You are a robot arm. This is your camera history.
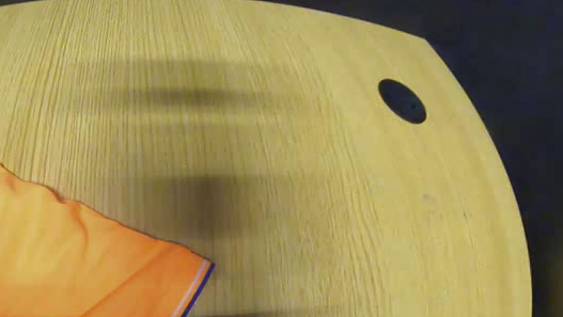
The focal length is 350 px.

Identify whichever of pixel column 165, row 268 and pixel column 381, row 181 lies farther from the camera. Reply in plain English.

Between pixel column 165, row 268 and pixel column 381, row 181, the one lying at greater depth is pixel column 381, row 181.

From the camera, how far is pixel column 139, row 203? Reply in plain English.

The camera's distance to pixel column 139, row 203 comes out to 16.6 centimeters.

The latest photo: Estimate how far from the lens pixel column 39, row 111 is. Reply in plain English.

The camera depth at pixel column 39, row 111 is 17.8 centimeters.

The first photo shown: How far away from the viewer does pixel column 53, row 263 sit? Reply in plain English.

Pixel column 53, row 263 is at a depth of 12.8 centimeters.

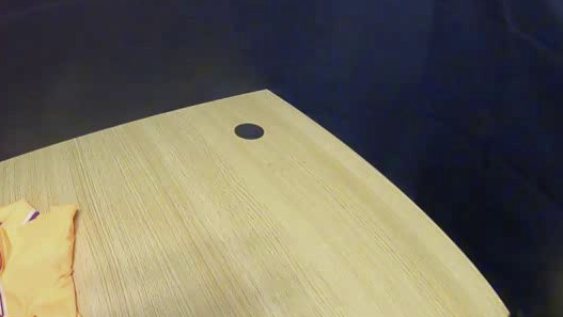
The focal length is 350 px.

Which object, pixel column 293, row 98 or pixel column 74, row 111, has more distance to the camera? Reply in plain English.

In terms of distance to the camera, between pixel column 293, row 98 and pixel column 74, row 111 the larger belongs to pixel column 293, row 98.

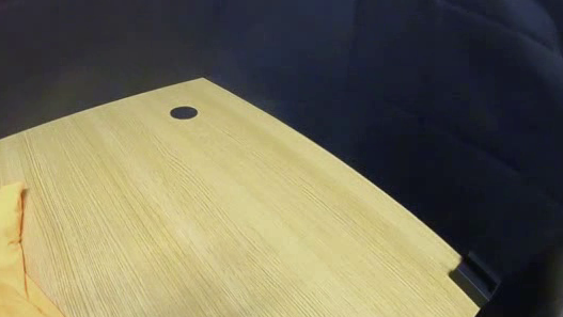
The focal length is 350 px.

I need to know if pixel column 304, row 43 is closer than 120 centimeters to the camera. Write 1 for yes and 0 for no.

1

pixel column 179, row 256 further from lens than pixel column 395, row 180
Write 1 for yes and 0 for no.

0

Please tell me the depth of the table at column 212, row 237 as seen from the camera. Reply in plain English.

The table at column 212, row 237 has a depth from the camera of 38.0 centimeters.

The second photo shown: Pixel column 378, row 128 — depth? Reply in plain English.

Pixel column 378, row 128 appears at a camera distance of 80.4 centimeters.

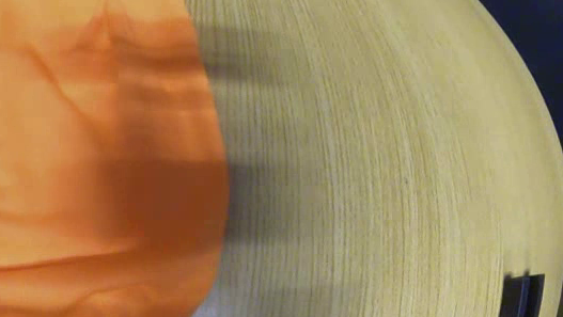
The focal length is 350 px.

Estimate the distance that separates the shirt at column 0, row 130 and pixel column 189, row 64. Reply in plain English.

The real-world distance between the shirt at column 0, row 130 and pixel column 189, row 64 is approximately 10.1 centimeters.

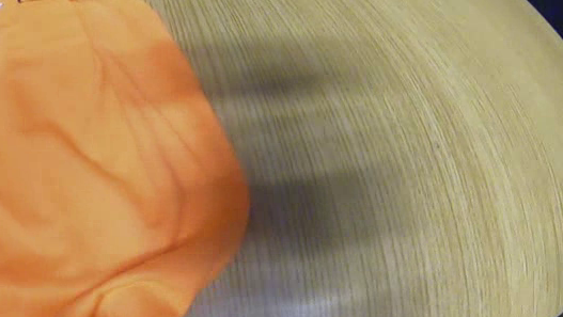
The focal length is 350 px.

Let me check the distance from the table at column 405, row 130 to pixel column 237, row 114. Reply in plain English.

The vector from the table at column 405, row 130 to pixel column 237, row 114 has a length of 9.6 centimeters.

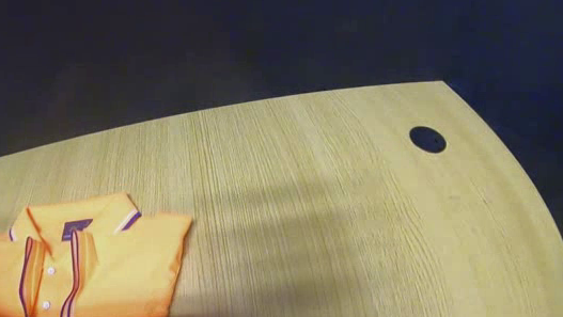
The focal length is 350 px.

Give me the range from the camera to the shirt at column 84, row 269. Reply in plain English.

The range from the camera to the shirt at column 84, row 269 is 27.5 centimeters.

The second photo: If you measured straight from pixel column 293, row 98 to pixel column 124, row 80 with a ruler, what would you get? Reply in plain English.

The vector from pixel column 293, row 98 to pixel column 124, row 80 has a length of 38.6 centimeters.

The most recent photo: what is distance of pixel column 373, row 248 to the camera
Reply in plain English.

The camera's distance to pixel column 373, row 248 comes out to 32.5 centimeters.

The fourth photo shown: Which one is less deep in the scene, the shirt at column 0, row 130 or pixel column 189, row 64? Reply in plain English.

Comparing how far the shirt at column 0, row 130 and pixel column 189, row 64 are from the camera, the nearer is the shirt at column 0, row 130.

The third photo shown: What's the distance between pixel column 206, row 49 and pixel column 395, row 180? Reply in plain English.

Taking depth into account, pixel column 206, row 49 and pixel column 395, row 180 are 59.0 centimeters apart.

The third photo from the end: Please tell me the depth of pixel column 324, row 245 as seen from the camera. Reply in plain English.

In camera coordinates, pixel column 324, row 245 has a depth of 15.8 centimeters.

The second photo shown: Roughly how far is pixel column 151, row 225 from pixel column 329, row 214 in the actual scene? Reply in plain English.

As the crow flies, pixel column 151, row 225 to pixel column 329, row 214 is 23.6 centimeters.

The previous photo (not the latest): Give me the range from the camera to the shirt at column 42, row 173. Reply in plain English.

The shirt at column 42, row 173 sits 14.9 centimeters from the camera.

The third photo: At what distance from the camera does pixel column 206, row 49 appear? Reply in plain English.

The photo places pixel column 206, row 49 at a depth of 73.8 centimeters.

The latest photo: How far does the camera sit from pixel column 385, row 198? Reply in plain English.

The distance from the camera to pixel column 385, row 198 is 37.5 centimeters.

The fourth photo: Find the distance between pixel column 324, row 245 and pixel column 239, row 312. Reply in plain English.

Measured in 3D, the distance from pixel column 324, row 245 to pixel column 239, row 312 is 5.2 centimeters.

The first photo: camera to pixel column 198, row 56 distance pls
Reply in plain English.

The z-distance from the camera to pixel column 198, row 56 is 25.1 centimeters.

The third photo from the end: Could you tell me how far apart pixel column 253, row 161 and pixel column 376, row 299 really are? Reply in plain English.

Between pixel column 253, row 161 and pixel column 376, row 299, the distance is 10.0 centimeters.

